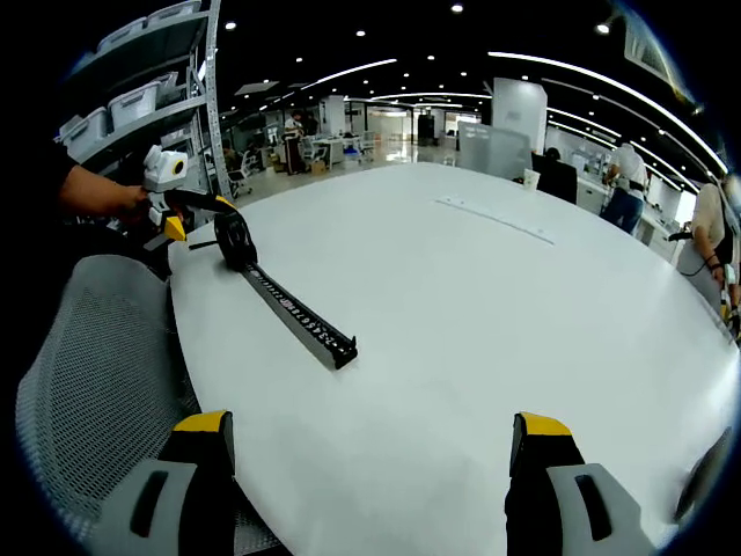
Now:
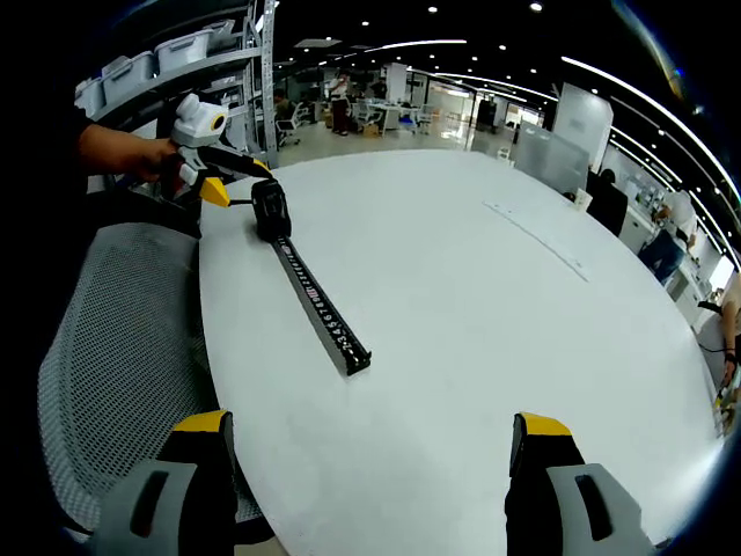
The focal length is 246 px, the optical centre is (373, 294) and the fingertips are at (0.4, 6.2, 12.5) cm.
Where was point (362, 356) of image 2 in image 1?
[347, 346]
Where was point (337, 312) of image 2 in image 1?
[314, 313]
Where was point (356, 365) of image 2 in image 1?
[343, 355]
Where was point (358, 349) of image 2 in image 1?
[341, 340]
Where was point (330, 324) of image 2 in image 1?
[309, 325]
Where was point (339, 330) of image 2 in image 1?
[319, 328]
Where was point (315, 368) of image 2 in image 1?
[301, 369]
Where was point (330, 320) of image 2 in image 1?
[308, 322]
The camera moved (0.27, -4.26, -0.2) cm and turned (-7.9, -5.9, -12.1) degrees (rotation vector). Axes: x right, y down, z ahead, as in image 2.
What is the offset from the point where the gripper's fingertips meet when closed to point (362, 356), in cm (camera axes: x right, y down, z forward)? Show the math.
In image 1: (347, 346)
Lens distortion: small
Without the rotation = (347, 346) rotated by (7.9, 5.9, 12.1) degrees = (366, 308)
Disparity in y = 308 - 356 = -48 px
Pixels from centre = 308 - 294 = 14 px
Depth = (focal length × move down - pixels from centre × move ahead) / disparity = (246 × (-4.26) - 14 × (-0.2)) / (-48) = (-1047.96 - (-2.8)) / (-48) = -1045.16 / (-48) = 21.8 cm
Right of the camera ≈ -1.0 cm
Down from the camera ≈ 5.7 cm
From the fingertips = (right, down, depth) - fingertips = (-1.0, 5.7, 21.8) - (0.4, 6.2, 12.5) = (-1.4, -0.5, 9.3) cm
If I closed now, would that point be between the fingertips? no
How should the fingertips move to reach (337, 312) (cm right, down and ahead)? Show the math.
In image 1: (314, 313)
Lens distortion: small
Without the rotation = (314, 313) rotated by (7.9, 5.9, 12.1) degrees = (341, 269)
Disparity in y = 269 - 312 = -43 px
Pixels from centre = 269 - 294 = -25 px
Depth = (focal length × move down - pixels from centre × move ahead) / disparity = (246 × (-4.26) - (-25) × (-0.2)) / (-43) = (-1047.96 - 5) / (-43) = -1052.96 / (-43) = 24.5 cm
Right of the camera = (x - centre x) × depth / focal length = (337 - 373) × 24.5 / 246 = -3.6 cm
Down from the camera = (y - centre y) × depth / focal length = (312 - 294) × 24.5 / 246 = 1.8 cm
From the fingertips = (right, down, depth) - fingertips = (-3.6, 1.8, 24.5) - (0.4, 6.2, 12.5) = (-4.0, -4.4, 12.0) cm
If I closed now, would that point be between the fingertips? no
